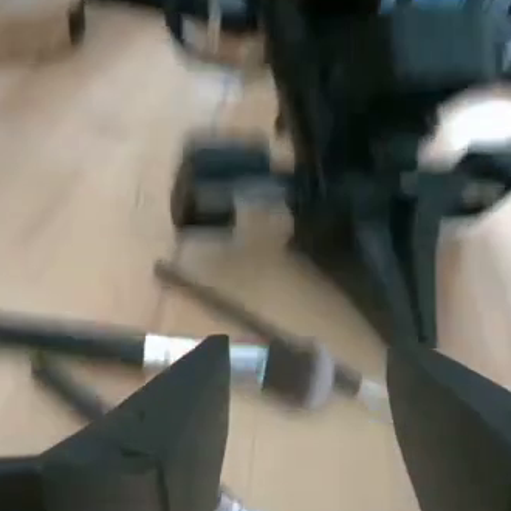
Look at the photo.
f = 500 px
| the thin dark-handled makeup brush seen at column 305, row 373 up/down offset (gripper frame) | down 1.9 in |
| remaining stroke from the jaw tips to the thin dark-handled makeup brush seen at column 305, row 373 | 2.7 in |
